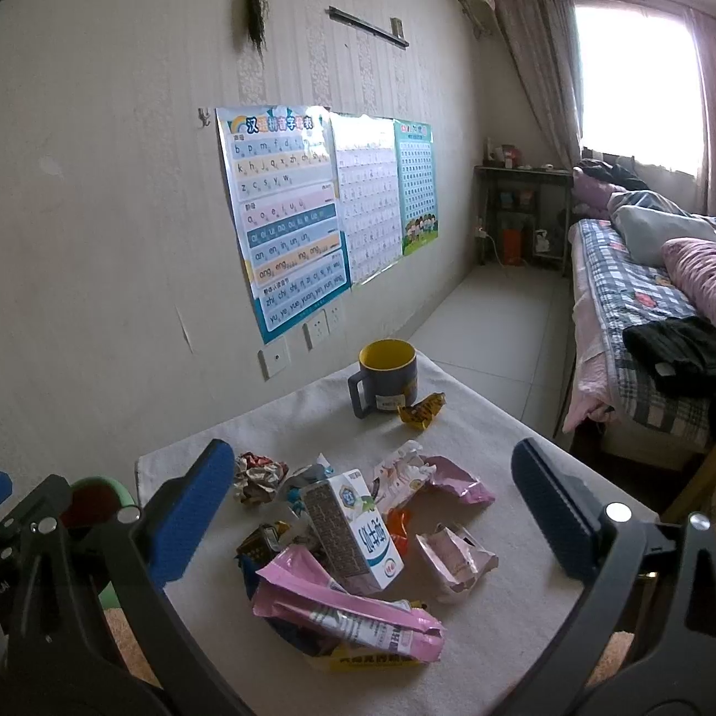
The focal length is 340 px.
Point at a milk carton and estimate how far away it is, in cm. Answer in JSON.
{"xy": [353, 535], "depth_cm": 24.4}
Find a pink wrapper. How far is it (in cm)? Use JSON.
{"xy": [353, 612], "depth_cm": 18.0}
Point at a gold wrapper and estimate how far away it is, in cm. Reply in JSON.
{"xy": [422, 409], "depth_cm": 47.0}
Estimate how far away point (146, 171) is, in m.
0.459
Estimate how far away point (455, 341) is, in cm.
149.3
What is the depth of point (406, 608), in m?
0.202
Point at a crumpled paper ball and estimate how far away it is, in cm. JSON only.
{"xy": [259, 474], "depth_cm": 36.5}
